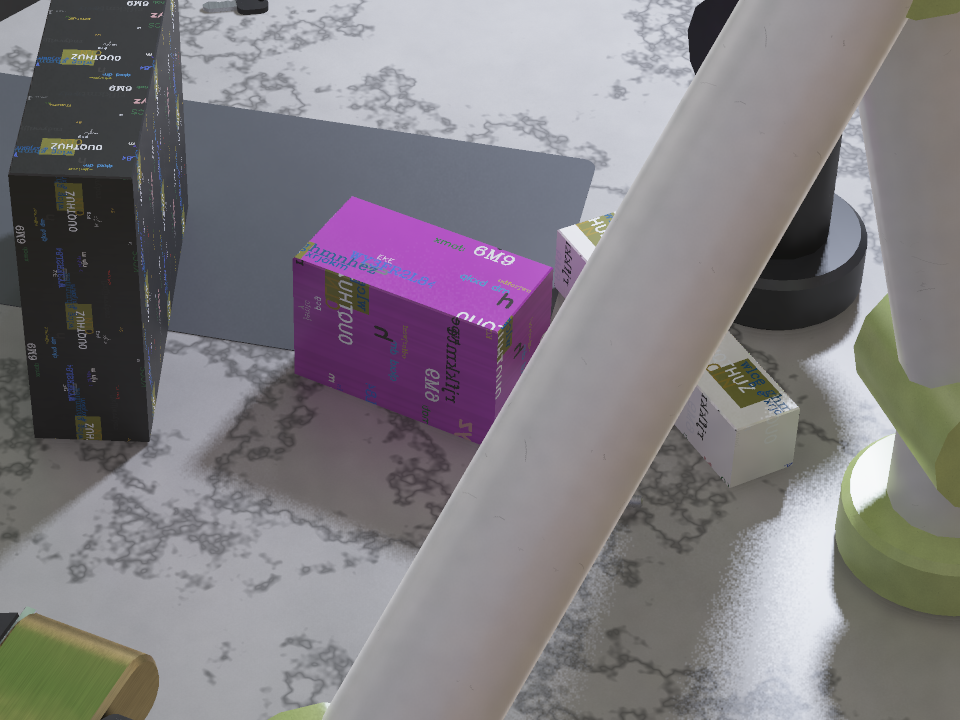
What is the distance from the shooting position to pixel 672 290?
43.23 inches

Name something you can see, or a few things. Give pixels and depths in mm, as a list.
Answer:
- box [100,214]: 1362 mm

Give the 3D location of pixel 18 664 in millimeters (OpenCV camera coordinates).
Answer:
(-190, 126, 1177)

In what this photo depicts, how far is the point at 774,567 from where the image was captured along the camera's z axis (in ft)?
4.607

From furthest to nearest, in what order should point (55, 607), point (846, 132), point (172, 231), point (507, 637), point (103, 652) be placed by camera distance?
point (846, 132)
point (172, 231)
point (55, 607)
point (103, 652)
point (507, 637)

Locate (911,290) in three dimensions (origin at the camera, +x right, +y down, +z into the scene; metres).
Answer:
(0.192, -0.031, 1.272)

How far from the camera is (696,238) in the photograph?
3.606 ft

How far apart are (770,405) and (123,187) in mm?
342

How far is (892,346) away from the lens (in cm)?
134.1

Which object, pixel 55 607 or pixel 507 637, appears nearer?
pixel 507 637

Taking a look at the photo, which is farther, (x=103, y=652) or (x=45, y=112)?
(x=45, y=112)

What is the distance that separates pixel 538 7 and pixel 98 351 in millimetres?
469

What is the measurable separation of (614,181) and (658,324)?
0.547 meters

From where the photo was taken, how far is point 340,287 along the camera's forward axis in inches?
56.90

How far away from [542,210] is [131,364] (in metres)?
0.296

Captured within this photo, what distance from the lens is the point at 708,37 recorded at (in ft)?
4.798

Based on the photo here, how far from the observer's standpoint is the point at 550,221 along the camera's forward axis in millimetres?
1606

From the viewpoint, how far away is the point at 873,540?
1.374 meters
